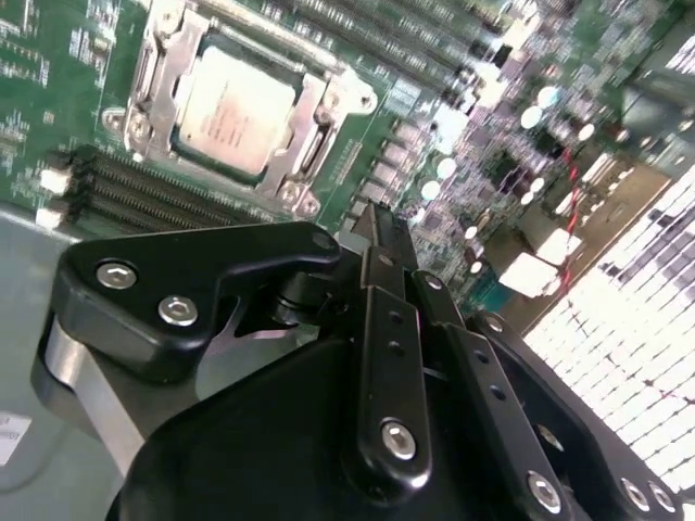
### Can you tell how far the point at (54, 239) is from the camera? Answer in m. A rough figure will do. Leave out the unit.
0.21

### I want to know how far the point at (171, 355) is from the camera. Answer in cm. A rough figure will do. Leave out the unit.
7

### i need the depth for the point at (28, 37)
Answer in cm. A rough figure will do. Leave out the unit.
17

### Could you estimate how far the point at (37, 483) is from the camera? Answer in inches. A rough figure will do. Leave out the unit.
5

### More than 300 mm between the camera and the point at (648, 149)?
nope

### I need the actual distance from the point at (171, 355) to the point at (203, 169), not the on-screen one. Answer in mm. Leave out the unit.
143

